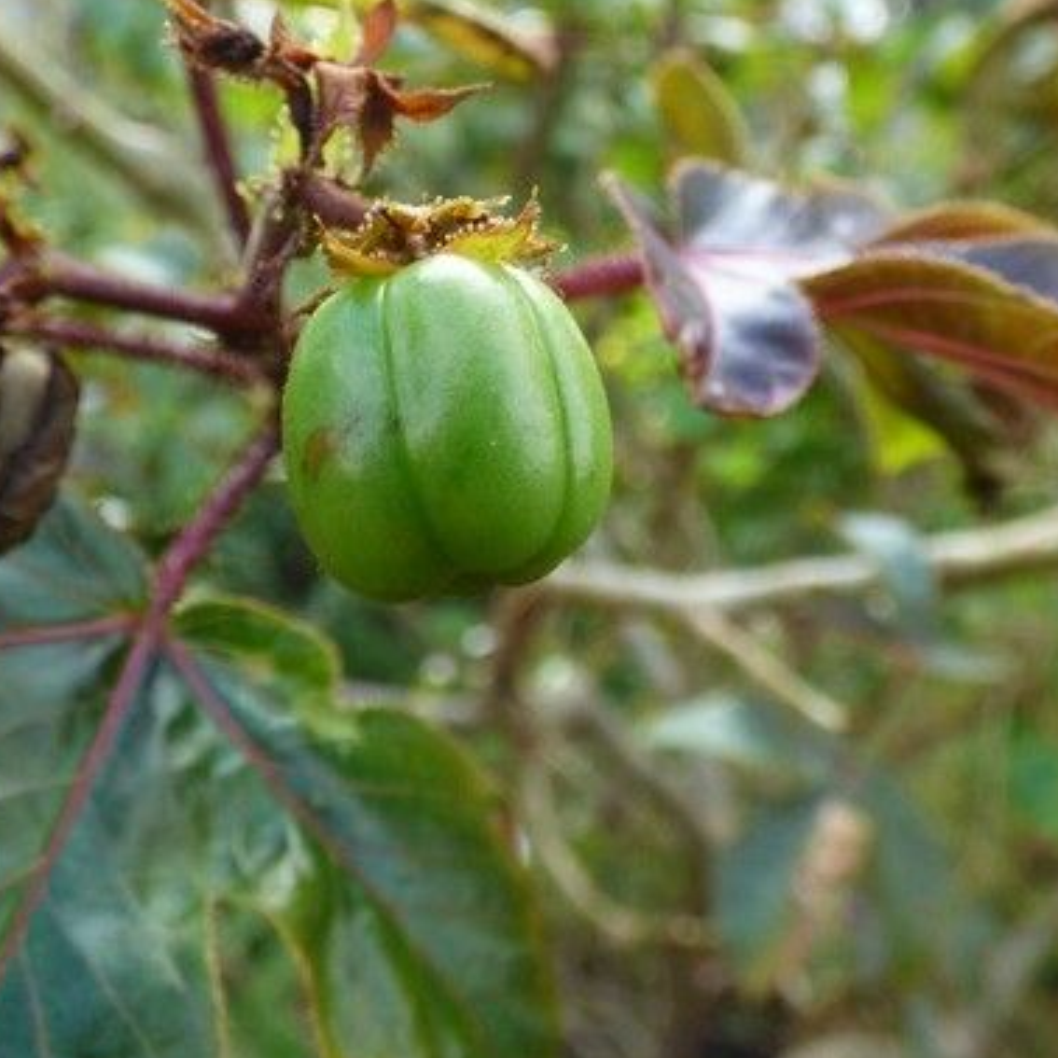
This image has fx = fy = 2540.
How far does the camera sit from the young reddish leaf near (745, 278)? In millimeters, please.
About 111 mm from the camera.

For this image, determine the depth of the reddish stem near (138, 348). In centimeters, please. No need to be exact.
11 cm.

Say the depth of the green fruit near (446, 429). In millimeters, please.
Estimated at 90 mm.

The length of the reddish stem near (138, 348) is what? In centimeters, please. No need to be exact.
I'd put the reddish stem near (138, 348) at 1 cm.

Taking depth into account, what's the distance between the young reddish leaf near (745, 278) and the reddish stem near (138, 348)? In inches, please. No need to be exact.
roughly 1 in

